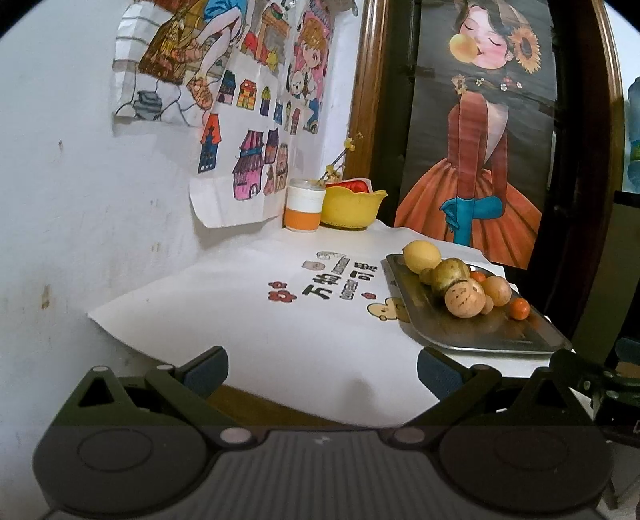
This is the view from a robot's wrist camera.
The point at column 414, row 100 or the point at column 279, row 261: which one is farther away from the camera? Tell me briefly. It's the point at column 414, row 100.
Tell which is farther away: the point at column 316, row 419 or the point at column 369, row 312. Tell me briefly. The point at column 369, row 312 sits farther back.
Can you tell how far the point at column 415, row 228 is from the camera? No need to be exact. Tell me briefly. I'd say 1069 mm.
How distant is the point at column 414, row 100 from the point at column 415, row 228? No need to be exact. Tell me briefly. 488 mm or so.
